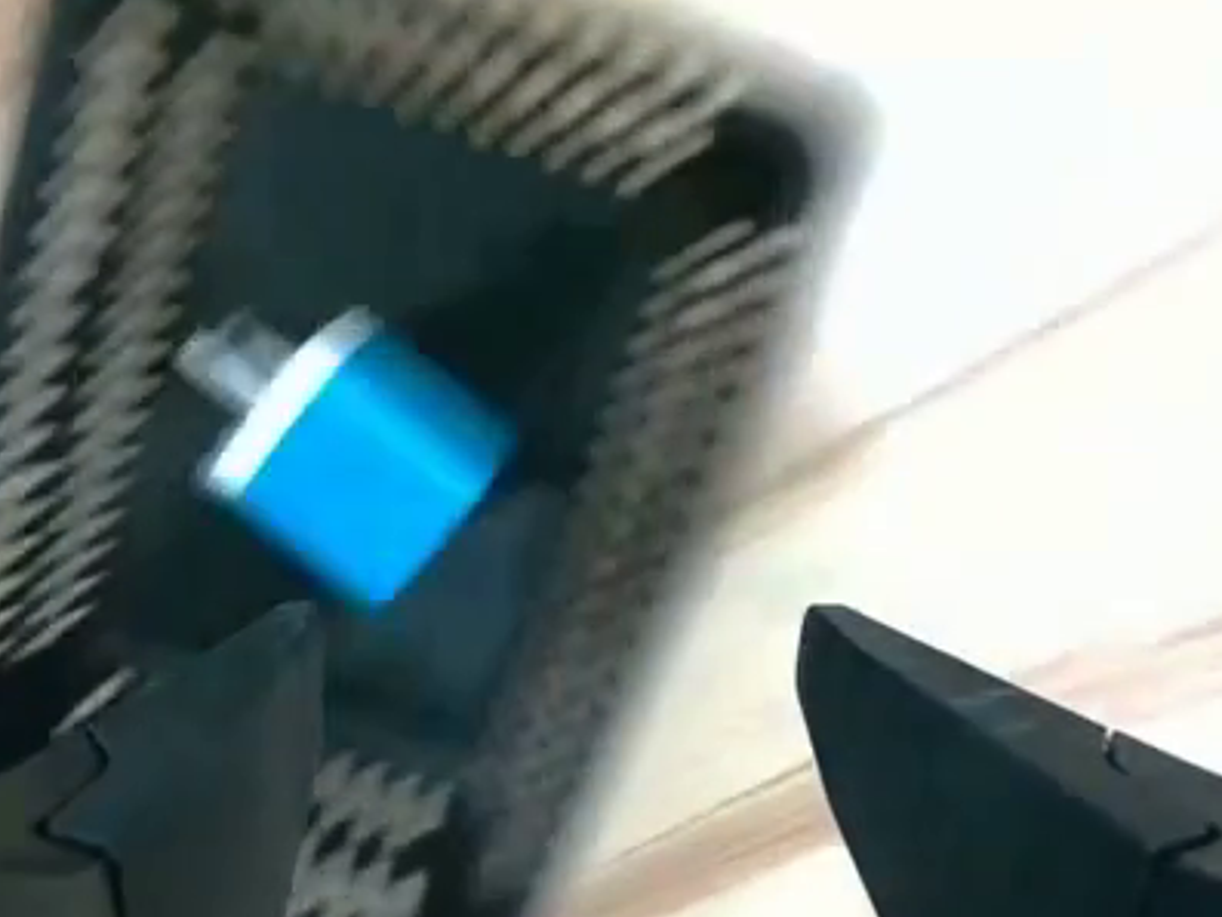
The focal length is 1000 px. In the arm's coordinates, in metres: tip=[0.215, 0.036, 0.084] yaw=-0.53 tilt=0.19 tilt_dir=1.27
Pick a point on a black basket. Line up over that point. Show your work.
Black basket: at (349, 127)
Spot straight below the gripper: (550, 487)
Gap right in the picture ≈ -0.037 m
Gap up in the picture ≈ 0.067 m
Picture right, in the arm's axes = (cos(yaw), sin(yaw)) = (cos(-0.53), sin(-0.53)) = (0.863, -0.506)
Picture up, in the arm's axes = (-sin(yaw), cos(yaw)) = (0.506, 0.863)
Move = gap right · picture right + gap up · picture up = -0.037 · (0.863, -0.506) + 0.067 · (0.506, 0.863) = (0.002, 0.077) m
New position = tip + move = (0.215, 0.036) + (0.002, 0.077) = (0.217, 0.113) m
Length of the move = √(0.002² + 0.077²) = 0.077 m
Already lined up (within 0.02 m)? 0.077 ≥ 0.02, so no
